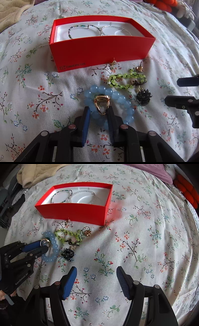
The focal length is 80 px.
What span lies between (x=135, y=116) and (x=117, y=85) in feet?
0.190

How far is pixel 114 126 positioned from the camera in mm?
79

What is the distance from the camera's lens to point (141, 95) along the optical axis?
0.131 meters

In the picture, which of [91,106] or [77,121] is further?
[91,106]

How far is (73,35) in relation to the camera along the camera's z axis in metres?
0.139

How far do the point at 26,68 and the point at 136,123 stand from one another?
220mm

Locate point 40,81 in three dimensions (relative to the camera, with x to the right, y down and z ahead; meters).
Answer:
(-0.099, -0.004, 0.127)

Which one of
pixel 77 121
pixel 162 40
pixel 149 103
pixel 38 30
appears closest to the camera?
pixel 77 121

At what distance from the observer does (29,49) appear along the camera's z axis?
6.08 inches

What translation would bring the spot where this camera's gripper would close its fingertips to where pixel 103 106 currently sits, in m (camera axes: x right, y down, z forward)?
(0.005, -0.002, -0.005)

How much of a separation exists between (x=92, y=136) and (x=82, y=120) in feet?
0.129

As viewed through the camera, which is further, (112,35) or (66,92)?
(112,35)

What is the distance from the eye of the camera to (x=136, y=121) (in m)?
0.121

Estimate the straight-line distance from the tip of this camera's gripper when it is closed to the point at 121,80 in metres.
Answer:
0.060

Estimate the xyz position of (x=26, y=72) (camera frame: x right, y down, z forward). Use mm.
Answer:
(-139, -22, 130)

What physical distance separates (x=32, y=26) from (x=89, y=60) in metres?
0.284

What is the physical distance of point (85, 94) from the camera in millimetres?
130

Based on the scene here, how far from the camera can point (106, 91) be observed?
0.131 m

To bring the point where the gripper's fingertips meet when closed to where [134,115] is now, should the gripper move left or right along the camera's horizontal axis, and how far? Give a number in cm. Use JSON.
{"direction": "right", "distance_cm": 5.3}

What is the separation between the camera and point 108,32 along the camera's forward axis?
160 millimetres

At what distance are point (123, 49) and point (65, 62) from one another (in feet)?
0.319

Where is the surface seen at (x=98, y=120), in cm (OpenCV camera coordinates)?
(-0.1, 4.9, 11.4)

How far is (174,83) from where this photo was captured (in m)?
0.166

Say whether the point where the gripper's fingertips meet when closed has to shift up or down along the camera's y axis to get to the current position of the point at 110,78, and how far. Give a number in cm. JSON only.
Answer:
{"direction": "up", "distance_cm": 4.3}

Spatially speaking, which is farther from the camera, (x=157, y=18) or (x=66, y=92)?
(x=157, y=18)

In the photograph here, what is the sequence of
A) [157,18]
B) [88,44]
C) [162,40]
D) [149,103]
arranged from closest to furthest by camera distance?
[88,44]
[149,103]
[162,40]
[157,18]
